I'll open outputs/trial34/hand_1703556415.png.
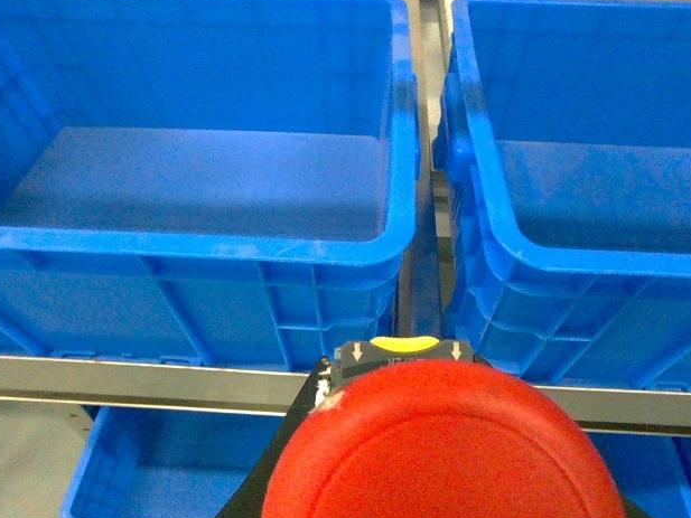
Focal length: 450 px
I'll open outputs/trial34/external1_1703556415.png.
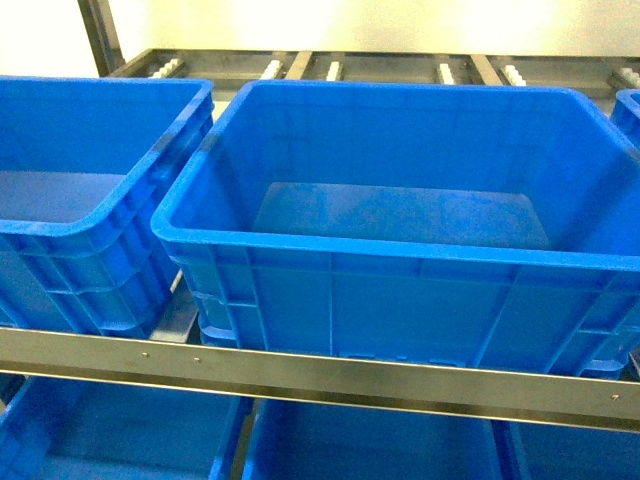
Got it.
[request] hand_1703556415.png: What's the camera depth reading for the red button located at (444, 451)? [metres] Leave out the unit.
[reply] 0.067
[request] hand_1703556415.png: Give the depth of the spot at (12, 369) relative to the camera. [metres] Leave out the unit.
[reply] 0.359
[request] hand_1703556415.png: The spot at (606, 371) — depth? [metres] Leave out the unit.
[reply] 0.313
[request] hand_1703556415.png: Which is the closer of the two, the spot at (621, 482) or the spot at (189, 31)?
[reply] spot at (189, 31)
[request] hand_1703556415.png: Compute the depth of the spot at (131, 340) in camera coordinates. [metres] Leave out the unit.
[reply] 0.320
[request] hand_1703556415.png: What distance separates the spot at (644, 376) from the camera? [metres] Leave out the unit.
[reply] 0.311
